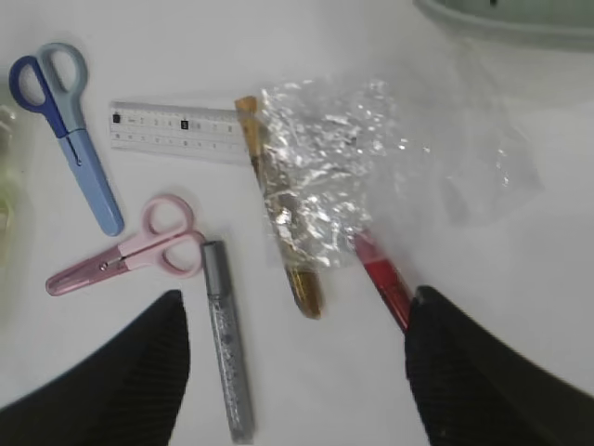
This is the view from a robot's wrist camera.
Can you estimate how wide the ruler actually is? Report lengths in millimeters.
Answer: About 29 millimeters.
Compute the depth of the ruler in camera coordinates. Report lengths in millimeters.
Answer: About 264 millimeters.
